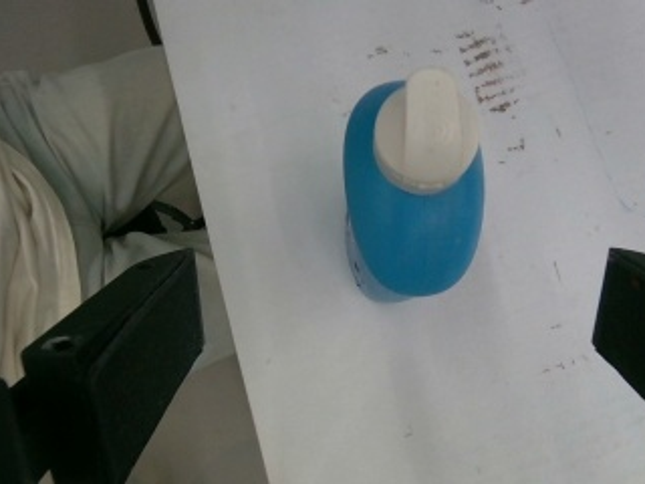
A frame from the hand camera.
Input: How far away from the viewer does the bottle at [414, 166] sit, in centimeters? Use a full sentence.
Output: Looking through the camera, the bottle at [414, 166] is about 13.0 cm away.
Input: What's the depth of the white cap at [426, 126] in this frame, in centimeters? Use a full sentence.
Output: The white cap at [426, 126] appears at a camera distance of 12.5 cm.
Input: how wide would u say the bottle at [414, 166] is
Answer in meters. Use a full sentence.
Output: The breadth of the bottle at [414, 166] is about 0.049 m.
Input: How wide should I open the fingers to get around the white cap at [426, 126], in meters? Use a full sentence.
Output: From the image, the width of the white cap at [426, 126] is estimated at 0.032 m.
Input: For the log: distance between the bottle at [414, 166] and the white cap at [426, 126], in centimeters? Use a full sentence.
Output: The segment joining the bottle at [414, 166] and the white cap at [426, 126] has a length of 1.2 cm.
